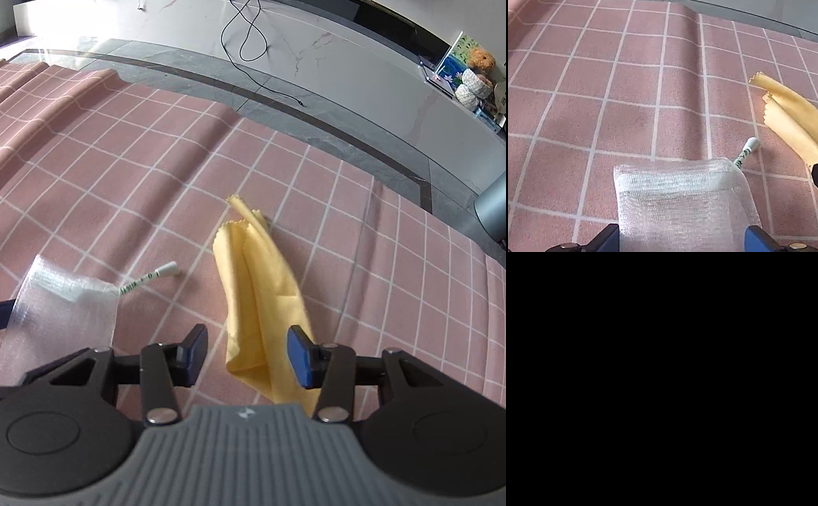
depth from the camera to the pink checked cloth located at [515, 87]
230 millimetres

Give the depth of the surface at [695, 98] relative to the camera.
253 millimetres

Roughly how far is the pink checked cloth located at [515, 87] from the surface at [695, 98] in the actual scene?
144 millimetres

